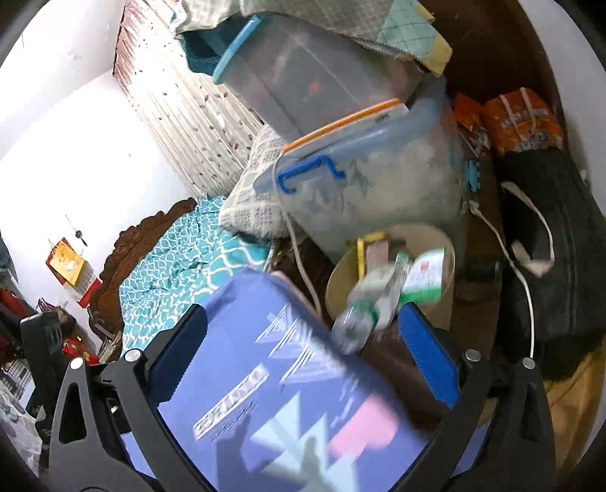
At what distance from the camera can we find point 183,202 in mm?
2295

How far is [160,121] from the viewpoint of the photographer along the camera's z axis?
5.806ft

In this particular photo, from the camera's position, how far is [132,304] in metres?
1.50

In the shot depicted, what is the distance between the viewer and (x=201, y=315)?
0.338 feet

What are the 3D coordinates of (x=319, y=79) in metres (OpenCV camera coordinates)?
(0.031, -0.301, 0.351)

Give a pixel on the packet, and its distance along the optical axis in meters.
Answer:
(425, 278), 0.282 meters

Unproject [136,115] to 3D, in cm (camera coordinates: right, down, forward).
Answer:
(-193.3, -149.1, 189.0)

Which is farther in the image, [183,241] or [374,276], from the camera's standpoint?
[183,241]

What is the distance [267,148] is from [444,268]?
2.206 ft

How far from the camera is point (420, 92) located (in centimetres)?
33.1

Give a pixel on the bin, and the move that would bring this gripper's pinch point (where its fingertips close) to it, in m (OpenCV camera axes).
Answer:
(416, 231), offset (0.200, -0.059, 0.247)

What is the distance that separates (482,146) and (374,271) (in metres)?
0.83

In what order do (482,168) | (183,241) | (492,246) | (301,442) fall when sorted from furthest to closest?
1. (183,241)
2. (482,168)
3. (492,246)
4. (301,442)

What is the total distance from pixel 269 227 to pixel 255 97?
361mm

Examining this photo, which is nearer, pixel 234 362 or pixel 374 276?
pixel 374 276

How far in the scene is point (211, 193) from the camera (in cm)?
223.1

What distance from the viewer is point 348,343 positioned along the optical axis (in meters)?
0.24

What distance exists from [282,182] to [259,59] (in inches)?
10.75

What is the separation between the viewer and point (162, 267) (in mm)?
1683
